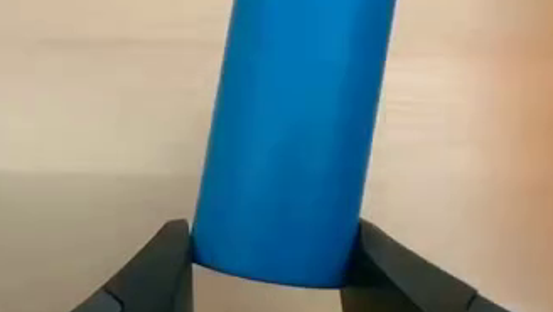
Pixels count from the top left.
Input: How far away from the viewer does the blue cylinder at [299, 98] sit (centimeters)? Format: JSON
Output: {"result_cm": 9.4}
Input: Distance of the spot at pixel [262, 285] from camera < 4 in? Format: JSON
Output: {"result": false}
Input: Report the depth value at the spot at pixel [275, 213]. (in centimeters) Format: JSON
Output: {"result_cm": 9.2}
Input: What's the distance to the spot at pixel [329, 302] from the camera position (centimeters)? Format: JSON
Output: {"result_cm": 19.7}
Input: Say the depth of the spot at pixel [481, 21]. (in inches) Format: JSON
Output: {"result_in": 8.8}
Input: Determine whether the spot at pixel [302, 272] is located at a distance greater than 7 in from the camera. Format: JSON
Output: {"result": false}
